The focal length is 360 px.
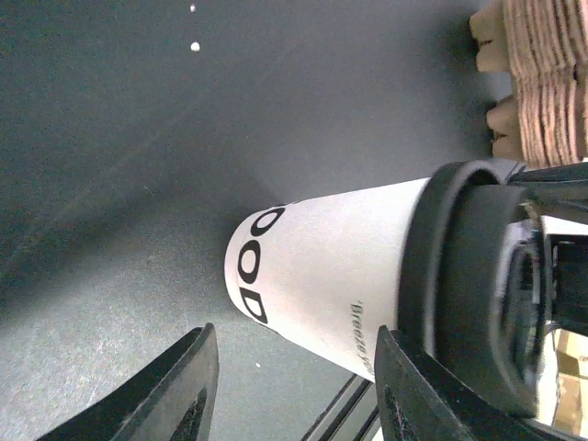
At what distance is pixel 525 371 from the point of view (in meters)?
0.112

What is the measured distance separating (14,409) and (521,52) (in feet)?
1.527

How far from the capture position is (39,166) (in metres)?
0.125

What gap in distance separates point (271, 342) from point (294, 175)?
9.5 centimetres

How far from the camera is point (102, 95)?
0.139 meters

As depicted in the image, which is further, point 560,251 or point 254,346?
point 560,251

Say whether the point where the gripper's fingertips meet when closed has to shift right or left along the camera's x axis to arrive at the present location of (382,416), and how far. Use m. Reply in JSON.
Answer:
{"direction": "right", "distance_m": 0.021}

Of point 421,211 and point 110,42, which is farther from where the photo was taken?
point 110,42

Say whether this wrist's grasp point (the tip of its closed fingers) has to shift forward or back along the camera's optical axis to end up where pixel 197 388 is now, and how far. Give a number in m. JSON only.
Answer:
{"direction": "back", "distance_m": 0.017}

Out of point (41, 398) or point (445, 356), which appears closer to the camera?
point (445, 356)

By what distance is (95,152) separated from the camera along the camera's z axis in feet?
0.450

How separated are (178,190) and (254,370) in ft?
0.338

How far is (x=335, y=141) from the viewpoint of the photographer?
0.237 meters

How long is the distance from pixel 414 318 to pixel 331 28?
0.207 metres

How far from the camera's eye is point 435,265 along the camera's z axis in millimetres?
92

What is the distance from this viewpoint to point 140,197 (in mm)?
149

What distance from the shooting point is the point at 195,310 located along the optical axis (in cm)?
16.7

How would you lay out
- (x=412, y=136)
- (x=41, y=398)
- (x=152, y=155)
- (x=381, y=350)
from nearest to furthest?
(x=381, y=350) < (x=41, y=398) < (x=152, y=155) < (x=412, y=136)

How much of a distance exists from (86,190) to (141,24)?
73 mm

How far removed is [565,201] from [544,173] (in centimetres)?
1.3

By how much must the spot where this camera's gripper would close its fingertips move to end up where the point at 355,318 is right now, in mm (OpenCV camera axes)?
(17, -5, 10)

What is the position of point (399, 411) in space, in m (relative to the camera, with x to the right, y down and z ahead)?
(0.022, 0.041, 0.077)

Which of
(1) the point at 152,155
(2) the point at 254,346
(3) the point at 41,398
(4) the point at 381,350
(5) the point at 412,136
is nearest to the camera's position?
(4) the point at 381,350

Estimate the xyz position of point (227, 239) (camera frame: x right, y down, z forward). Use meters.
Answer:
(-0.034, 0.008, 0.180)

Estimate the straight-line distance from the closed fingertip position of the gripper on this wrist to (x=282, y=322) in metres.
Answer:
0.046

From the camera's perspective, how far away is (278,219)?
157 millimetres

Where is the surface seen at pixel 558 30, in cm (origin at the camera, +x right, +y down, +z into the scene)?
(24.7, -18.0, 33.5)
